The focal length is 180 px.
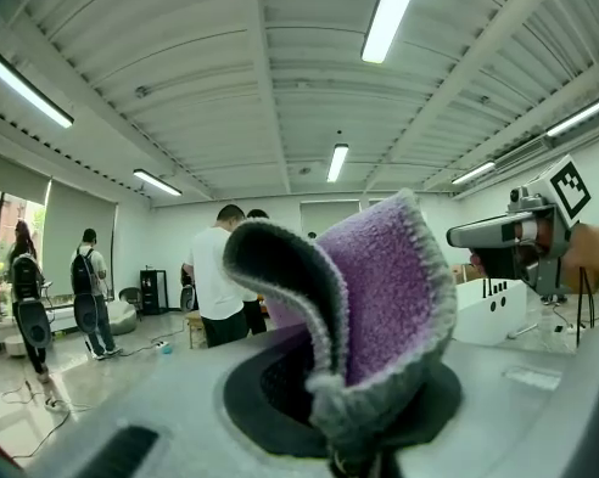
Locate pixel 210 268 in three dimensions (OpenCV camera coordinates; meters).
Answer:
(-0.628, 0.204, 1.253)

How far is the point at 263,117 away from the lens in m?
2.115

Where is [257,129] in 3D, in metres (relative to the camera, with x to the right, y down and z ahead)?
(-0.626, -1.517, 2.350)

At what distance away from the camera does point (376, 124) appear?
2194 millimetres

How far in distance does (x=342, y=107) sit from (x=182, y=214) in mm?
4461

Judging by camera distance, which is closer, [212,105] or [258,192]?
[212,105]

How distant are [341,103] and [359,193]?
293.7 centimetres

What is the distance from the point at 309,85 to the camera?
5.310 feet

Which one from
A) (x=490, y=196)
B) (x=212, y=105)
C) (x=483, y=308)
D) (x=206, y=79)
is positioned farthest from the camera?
(x=490, y=196)

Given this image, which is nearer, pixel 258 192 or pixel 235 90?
pixel 235 90

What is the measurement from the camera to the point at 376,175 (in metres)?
3.546

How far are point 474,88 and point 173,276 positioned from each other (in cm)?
671.3

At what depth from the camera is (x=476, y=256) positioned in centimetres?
17.5

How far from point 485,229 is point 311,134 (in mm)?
2812

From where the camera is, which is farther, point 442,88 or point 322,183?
point 322,183

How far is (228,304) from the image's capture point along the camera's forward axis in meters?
1.263

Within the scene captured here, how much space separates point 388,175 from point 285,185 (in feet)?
8.074

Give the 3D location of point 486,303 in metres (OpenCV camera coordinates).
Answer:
(1.742, 0.655, 1.167)

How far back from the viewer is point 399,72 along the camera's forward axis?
1303 millimetres

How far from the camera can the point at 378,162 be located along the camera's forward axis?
3160mm

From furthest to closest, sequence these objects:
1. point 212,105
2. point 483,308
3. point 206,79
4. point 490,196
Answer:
point 490,196, point 212,105, point 206,79, point 483,308

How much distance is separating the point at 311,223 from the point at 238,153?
7.812ft

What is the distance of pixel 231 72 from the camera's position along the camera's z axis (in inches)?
55.60
